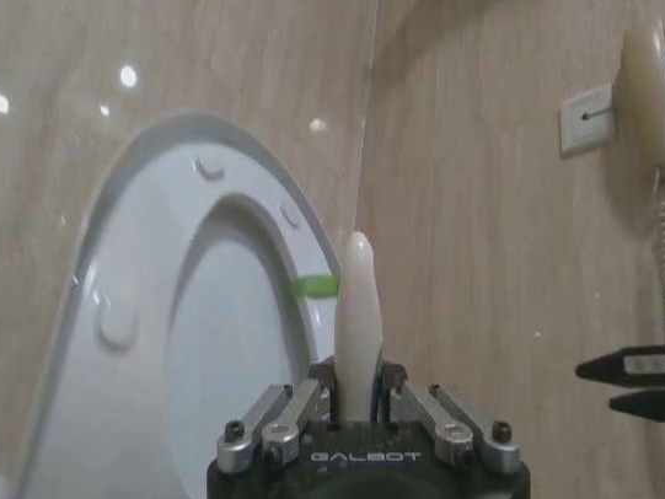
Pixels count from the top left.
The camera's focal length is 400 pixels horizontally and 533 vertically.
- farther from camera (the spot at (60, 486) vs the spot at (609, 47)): The spot at (609, 47).
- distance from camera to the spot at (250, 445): 0.13m.
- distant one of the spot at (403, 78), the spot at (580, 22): The spot at (403, 78).
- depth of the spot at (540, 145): 0.81m.
